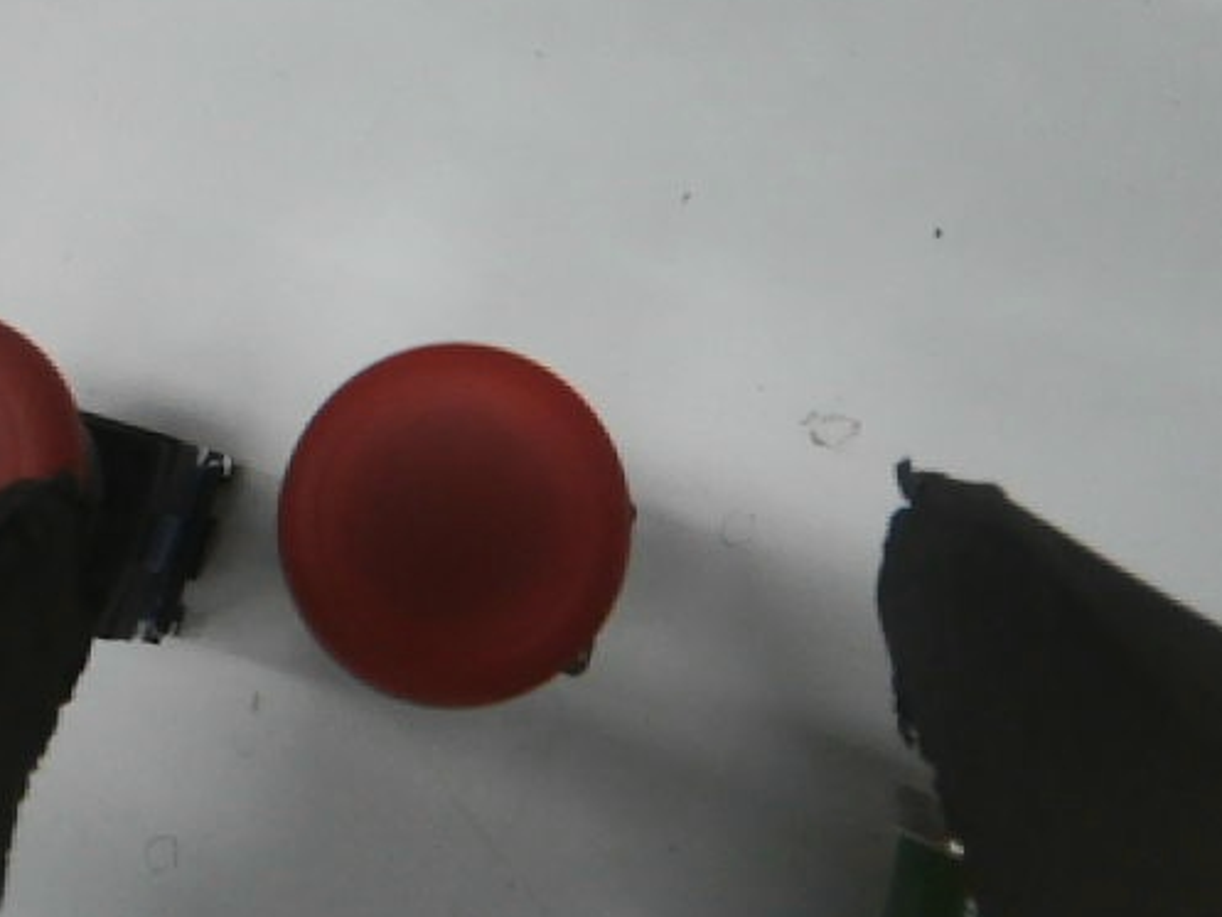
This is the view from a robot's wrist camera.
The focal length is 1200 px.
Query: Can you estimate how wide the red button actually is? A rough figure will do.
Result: Roughly 4 cm
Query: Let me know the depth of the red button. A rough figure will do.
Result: Roughly 13 cm
